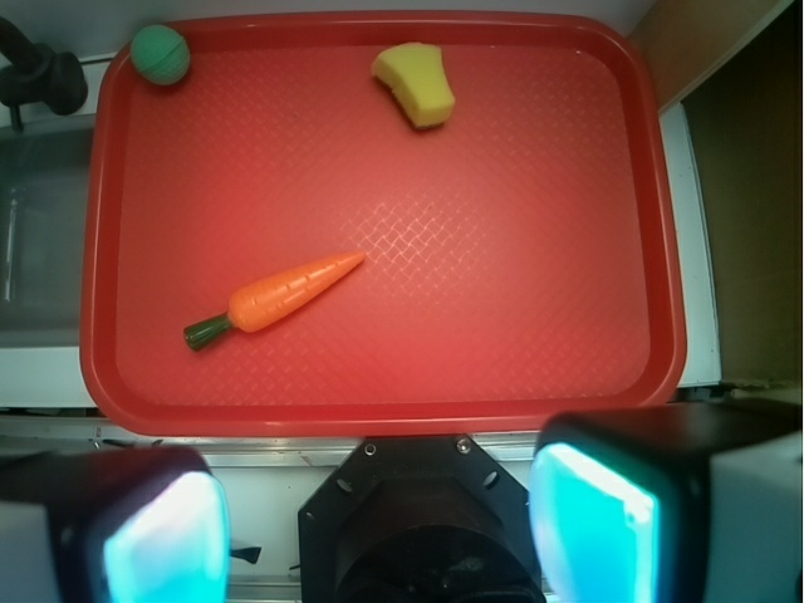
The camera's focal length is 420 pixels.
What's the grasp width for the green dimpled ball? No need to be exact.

4 centimetres

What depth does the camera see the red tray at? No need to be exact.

30 centimetres

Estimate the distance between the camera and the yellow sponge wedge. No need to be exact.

29 centimetres

